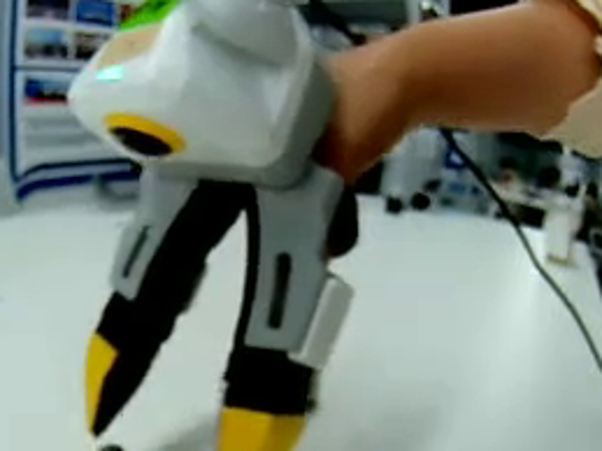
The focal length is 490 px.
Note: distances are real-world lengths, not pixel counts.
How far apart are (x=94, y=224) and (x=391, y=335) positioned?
0.694 metres

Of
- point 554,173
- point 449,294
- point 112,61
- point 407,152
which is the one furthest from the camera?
point 554,173

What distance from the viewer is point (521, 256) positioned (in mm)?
1012

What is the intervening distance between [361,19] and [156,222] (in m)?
2.921

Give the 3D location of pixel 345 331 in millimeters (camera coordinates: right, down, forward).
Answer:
(42, 97, 456)

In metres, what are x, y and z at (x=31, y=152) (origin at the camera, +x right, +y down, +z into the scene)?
(-1.262, -0.416, 2.133)

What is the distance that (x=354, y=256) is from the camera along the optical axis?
2.570ft

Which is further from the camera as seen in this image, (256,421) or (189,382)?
(189,382)

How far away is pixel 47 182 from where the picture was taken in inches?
87.81

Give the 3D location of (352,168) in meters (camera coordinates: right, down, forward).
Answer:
(0.021, -0.023, 0.198)

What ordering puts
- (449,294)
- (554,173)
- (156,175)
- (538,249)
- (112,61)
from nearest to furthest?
(112,61) < (156,175) < (449,294) < (538,249) < (554,173)

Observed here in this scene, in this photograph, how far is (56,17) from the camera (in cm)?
212.4

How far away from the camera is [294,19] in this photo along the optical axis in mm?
160

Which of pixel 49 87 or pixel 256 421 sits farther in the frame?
pixel 49 87

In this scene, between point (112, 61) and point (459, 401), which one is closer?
point (112, 61)

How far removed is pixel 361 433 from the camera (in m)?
0.284

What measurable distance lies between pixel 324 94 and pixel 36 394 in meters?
0.264

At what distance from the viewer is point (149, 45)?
14.1 centimetres

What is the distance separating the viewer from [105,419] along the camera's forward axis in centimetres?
20.2

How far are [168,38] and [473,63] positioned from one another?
13.8 centimetres

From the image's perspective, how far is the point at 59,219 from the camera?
97.7 centimetres

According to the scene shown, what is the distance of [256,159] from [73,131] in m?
2.482

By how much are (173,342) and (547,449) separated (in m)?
0.302
